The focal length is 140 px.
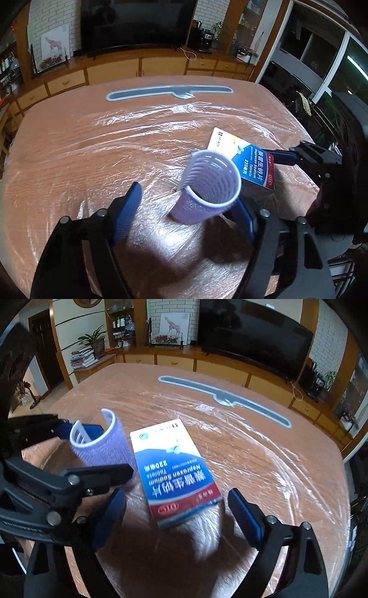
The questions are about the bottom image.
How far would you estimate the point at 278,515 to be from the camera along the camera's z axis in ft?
0.384

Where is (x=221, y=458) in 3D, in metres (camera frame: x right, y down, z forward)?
(0.050, 0.005, 0.156)

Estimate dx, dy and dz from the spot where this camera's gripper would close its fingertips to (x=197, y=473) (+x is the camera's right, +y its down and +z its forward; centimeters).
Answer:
(1.3, -2.3, -3.3)

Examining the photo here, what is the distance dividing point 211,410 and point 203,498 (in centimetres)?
15.4

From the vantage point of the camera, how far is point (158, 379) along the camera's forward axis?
254 mm

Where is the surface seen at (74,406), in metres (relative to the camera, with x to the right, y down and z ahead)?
(-0.203, -0.094, 0.214)

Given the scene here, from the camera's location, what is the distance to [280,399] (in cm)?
113.9

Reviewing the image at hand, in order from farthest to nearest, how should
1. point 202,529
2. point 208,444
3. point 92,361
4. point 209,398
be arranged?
point 92,361, point 209,398, point 208,444, point 202,529

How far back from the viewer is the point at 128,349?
1.394m

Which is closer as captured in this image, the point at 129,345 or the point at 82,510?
the point at 82,510

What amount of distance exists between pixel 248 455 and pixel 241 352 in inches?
60.24

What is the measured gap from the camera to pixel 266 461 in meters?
0.155

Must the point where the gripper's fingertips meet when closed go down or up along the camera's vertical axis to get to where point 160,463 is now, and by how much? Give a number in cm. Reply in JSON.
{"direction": "up", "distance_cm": 3.0}

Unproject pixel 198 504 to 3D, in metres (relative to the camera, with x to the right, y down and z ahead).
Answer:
(0.013, 0.032, 0.084)

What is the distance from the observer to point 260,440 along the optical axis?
17.4cm

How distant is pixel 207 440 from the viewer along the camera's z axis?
0.170 metres

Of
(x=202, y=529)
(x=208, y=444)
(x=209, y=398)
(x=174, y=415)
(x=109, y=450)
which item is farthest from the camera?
(x=209, y=398)

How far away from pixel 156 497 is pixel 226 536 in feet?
0.260

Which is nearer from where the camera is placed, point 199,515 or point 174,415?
point 199,515

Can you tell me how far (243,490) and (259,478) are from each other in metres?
0.028

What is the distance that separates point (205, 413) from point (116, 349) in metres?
2.101

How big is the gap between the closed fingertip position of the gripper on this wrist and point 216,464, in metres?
0.053

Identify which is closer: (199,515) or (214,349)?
(199,515)

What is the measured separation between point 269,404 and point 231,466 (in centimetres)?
19.1

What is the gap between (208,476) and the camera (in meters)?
0.095

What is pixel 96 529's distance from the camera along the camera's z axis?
63mm

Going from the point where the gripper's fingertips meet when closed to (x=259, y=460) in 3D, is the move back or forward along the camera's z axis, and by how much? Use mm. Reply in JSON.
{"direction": "forward", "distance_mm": 27}
